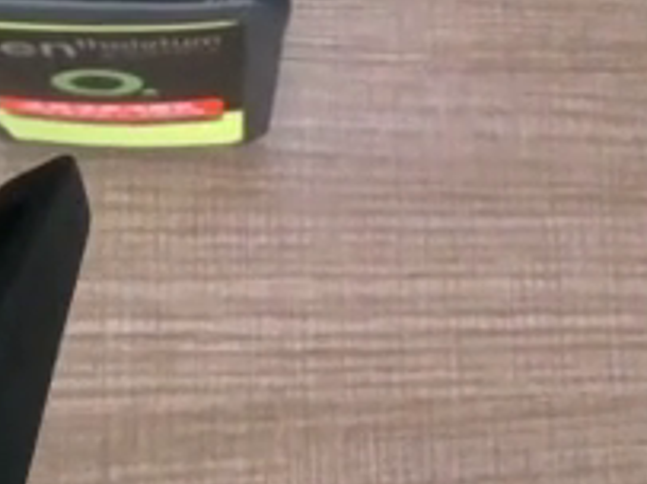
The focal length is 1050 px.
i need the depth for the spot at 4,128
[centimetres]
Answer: Around 23.3 cm.
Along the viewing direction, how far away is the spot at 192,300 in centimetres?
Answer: Around 25.0 cm.
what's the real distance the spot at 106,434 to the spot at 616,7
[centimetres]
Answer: Around 16.7 cm.
